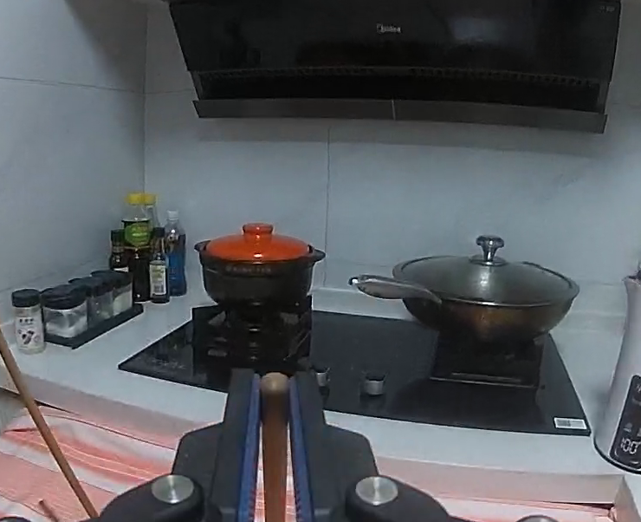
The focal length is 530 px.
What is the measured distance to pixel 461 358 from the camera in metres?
0.862

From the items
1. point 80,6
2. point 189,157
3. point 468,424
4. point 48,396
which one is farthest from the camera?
point 189,157

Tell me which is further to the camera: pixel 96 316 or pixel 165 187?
pixel 165 187

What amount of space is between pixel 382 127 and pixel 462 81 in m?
0.226

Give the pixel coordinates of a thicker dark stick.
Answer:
[276, 510]

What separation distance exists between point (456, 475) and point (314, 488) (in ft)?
1.976

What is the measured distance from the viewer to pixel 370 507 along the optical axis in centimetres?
7.8

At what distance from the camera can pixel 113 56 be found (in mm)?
1106

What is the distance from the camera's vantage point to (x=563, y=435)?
26.36 inches

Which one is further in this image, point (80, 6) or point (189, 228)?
point (189, 228)

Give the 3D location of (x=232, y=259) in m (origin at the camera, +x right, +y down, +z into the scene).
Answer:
(-0.150, -0.002, 0.904)

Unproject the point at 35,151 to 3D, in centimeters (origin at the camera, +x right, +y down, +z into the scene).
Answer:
(-54.6, -21.0, 90.6)

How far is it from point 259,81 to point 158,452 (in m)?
0.765

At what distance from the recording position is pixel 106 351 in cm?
90.5

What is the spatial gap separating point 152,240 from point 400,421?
748 millimetres

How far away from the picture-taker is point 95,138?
1.084 m

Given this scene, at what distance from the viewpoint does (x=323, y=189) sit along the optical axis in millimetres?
1202

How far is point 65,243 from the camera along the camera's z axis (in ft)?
3.346
